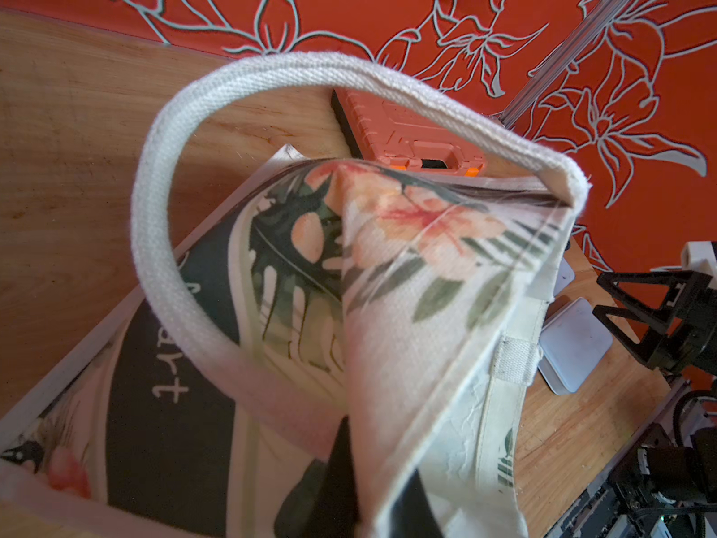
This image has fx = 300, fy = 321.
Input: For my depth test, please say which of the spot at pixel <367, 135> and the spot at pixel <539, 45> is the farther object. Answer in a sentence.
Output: The spot at pixel <539, 45>, it's more distant.
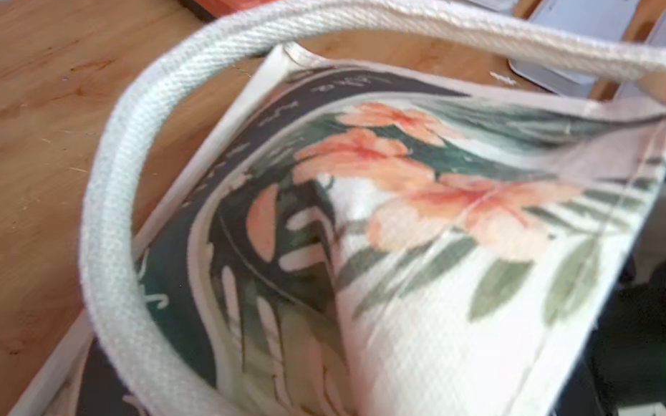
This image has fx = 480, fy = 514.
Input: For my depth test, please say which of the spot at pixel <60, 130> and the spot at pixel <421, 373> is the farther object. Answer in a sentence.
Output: The spot at pixel <60, 130>, it's more distant.
